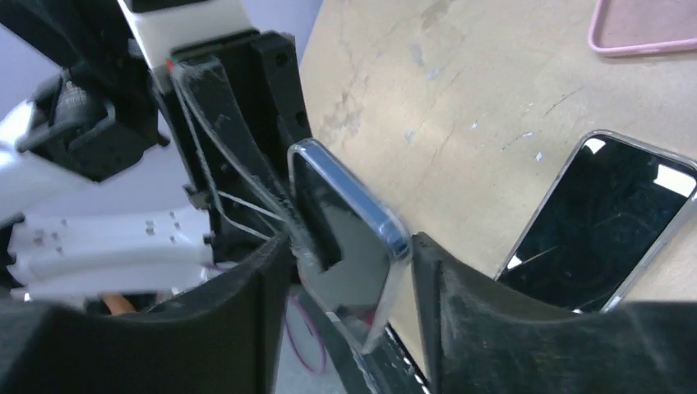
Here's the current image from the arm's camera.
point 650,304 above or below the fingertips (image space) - below
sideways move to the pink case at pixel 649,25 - right 19.2cm
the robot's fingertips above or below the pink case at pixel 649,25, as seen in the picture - below
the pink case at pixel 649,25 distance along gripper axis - 15.0cm
